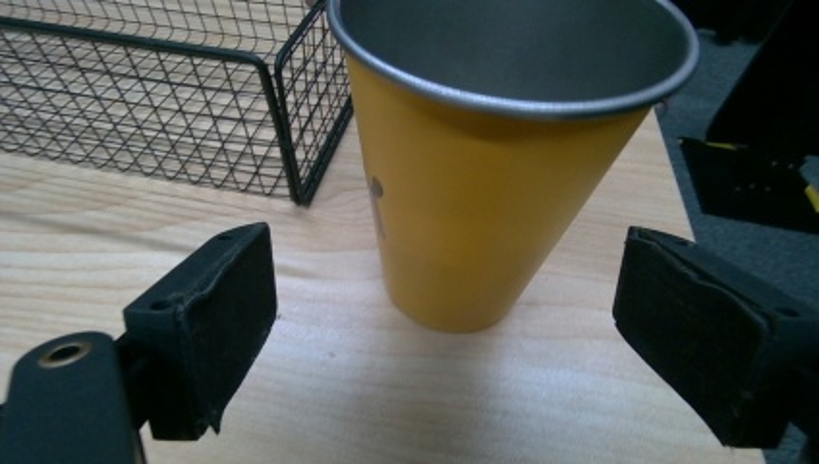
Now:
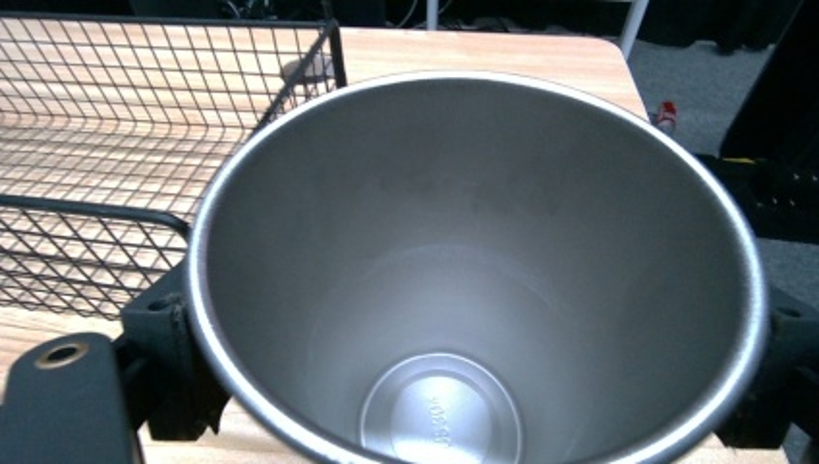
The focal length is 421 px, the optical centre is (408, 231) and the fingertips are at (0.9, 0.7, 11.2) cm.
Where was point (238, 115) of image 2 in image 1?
[270, 26]
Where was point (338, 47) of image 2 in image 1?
out of view
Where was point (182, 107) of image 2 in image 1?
[219, 16]
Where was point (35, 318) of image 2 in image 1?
[100, 175]
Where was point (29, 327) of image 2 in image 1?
[95, 182]
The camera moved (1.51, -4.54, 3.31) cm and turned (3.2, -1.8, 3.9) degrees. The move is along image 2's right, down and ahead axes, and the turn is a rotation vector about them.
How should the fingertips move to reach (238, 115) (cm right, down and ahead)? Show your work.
Match in image 1: (270, 26)
Lens distortion: small
With the camera's turn undone = (270, 26) rotated by (-3.2, 1.8, -3.9) degrees = (275, 65)
Disparity in y = 65 - 115 = -50 px
Pixels from centre = 65 - 231 = -166 px
Depth = (focal length * move down - pixels from centre * move ahead) / disparity = (421 * (-4.54) - (-166) * 3.31) / (-50) = (-1911.34 - (-549.46)) / (-50) = -1361.88 / (-50) = 27.2 cm
Right of the camera ≈ -11.1 cm
Down from the camera ≈ -7.6 cm
Offset = (right, down, depth) - fingertips = (-11.1, -7.6, 27.2) - (0.9, 0.7, 11.2) = (-12.0, -8.3, 16.0) cm
Between the fingers? no
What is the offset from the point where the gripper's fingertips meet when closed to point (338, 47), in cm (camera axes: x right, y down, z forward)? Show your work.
Match in image 1: out of view, so can't triangulate
Depth by eye ≈ 22.2 cm
Right of the camera = (x - centre x) * depth / focal length = (338 - 408) * 22.2 / 421 = -3.7 cm
Down from the camera = (y - centre y) * depth / focal length = (47 - 231) * 22.2 / 421 = -9.7 cm
Offset = (right, down, depth) - fingertips = (-3.7, -9.7, 22.2) - (0.9, 0.7, 11.2) = (-4.6, -10.4, 11.0) cm
Between the fingers? no
